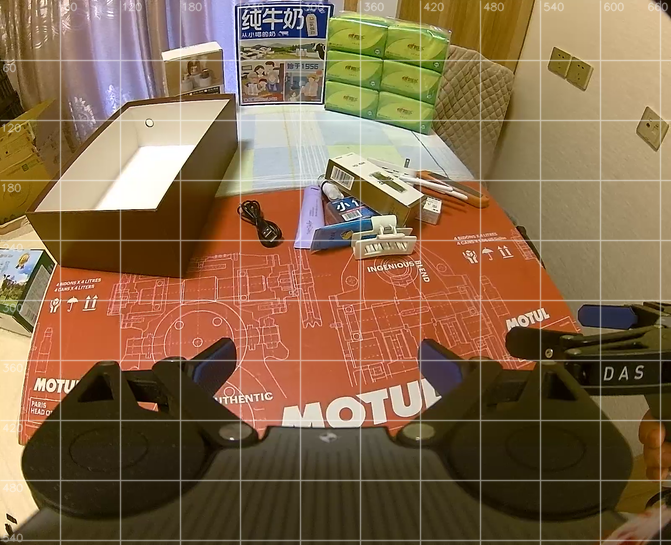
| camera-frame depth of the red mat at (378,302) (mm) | 379 |
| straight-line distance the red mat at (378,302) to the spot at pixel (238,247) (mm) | 203 |
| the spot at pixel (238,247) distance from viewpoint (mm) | 421 |
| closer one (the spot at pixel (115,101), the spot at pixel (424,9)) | spot at pixel (424,9) |
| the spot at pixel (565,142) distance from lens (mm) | 718 |
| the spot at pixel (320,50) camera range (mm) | 623 |
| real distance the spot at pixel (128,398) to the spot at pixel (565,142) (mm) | 1116 |
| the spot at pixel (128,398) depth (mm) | 64 |
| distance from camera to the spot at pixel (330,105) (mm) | 706 |
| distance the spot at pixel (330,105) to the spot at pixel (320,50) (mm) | 148 |
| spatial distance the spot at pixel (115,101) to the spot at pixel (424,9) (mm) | 1585 |
